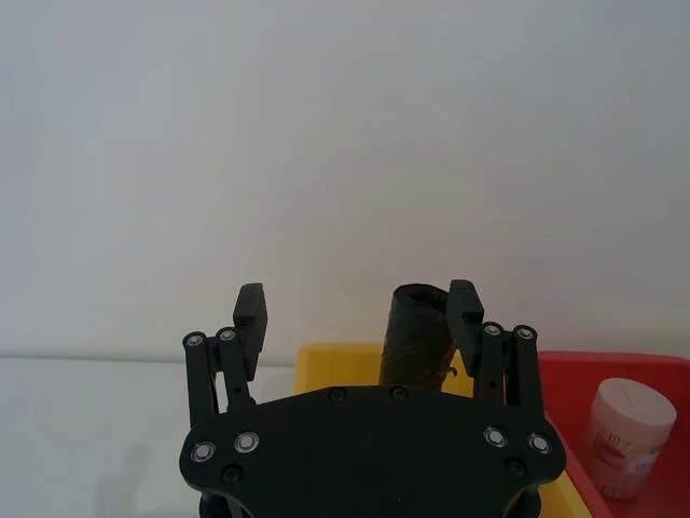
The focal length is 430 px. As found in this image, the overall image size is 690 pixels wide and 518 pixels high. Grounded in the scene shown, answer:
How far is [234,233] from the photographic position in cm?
44.6

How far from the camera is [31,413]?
0.399 meters

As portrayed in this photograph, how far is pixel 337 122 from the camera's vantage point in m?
0.399

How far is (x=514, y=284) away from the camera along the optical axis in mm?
449

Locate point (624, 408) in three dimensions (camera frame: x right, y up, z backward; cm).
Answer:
(22.5, -11.8, -33.6)

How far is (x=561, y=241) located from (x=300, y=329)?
0.294 m

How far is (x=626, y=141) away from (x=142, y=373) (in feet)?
1.824

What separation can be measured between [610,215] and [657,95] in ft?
0.373

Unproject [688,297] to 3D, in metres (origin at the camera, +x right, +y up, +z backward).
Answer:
(0.382, -0.041, -0.466)

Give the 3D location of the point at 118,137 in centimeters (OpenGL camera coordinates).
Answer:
(-21.9, 11.9, -40.9)

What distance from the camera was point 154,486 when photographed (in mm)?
353

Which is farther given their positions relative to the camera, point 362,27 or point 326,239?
point 326,239

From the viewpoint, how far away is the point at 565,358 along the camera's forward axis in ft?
1.359

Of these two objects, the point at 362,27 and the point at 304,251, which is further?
the point at 304,251

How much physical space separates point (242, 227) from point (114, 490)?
25.7 cm

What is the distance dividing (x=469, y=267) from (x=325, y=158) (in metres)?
0.188

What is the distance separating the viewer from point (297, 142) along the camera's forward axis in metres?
0.408

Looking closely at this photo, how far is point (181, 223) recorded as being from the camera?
1.451ft

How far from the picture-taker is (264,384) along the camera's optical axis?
47.6 cm

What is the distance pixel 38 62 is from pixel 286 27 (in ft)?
0.757

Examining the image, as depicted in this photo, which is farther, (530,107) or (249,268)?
(249,268)
